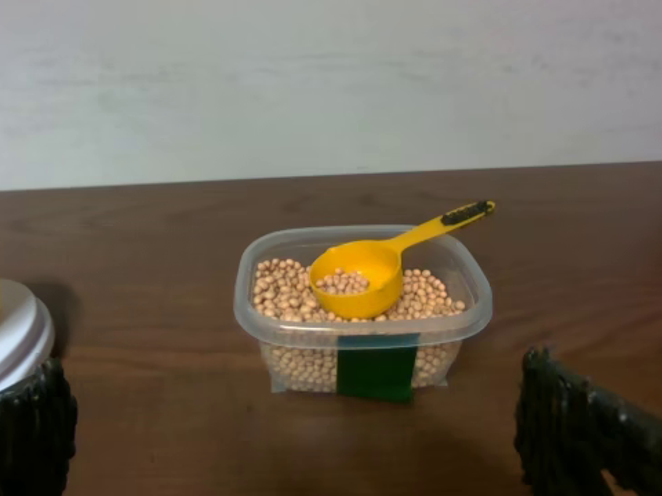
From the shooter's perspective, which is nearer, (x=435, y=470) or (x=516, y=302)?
(x=435, y=470)

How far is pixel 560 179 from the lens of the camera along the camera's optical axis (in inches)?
23.67

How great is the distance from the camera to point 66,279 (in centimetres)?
41.4

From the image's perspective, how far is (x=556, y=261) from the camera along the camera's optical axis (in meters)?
0.44

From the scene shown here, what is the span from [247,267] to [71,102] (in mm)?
411

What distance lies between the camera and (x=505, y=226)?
0.49 metres

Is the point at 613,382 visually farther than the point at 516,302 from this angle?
No

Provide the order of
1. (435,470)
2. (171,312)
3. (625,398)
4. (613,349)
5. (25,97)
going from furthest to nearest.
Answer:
(25,97)
(171,312)
(613,349)
(625,398)
(435,470)

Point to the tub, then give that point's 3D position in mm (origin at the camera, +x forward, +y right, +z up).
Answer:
(363,360), at (273, 19, -68)

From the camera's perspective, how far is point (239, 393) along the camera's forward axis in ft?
0.98

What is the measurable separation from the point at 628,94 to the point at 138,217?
636mm

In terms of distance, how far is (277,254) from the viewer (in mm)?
334

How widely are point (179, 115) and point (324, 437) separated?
1.464 ft

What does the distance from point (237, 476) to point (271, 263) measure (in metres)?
0.14

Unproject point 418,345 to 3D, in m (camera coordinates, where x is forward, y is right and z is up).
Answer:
(0.260, 0.049, -0.055)

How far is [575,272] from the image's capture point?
1.382 ft

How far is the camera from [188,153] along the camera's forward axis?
0.59 meters

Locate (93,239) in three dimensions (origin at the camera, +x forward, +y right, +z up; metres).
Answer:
(0.481, -0.269, 0.010)

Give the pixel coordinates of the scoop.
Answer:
(367, 277)
